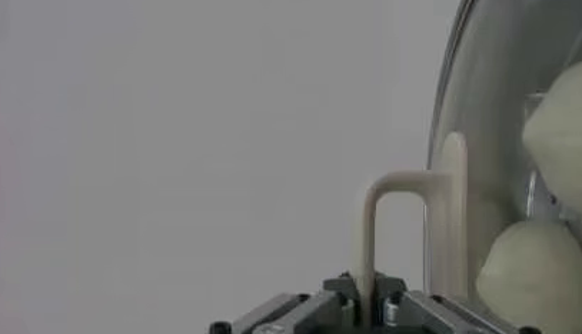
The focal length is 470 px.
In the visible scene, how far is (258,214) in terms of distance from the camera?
0.521 metres

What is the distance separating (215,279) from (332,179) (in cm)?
16.7

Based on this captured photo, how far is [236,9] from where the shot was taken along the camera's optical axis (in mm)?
526

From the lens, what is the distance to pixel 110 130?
1.747 ft

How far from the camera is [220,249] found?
0.522m

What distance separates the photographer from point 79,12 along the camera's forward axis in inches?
21.03

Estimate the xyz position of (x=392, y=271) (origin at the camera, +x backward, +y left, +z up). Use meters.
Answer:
(-0.516, -0.114, -0.117)

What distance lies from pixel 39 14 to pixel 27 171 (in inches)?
6.68

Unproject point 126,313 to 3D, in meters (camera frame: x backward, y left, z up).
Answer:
(-0.526, 0.174, -0.157)

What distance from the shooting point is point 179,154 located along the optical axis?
1.740 feet

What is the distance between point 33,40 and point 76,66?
0.053 m

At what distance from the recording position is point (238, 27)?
0.526 metres

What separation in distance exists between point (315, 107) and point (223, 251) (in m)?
0.186

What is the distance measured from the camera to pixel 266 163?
1.717ft

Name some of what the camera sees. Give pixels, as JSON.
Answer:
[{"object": "cover", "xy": [514, 73]}]
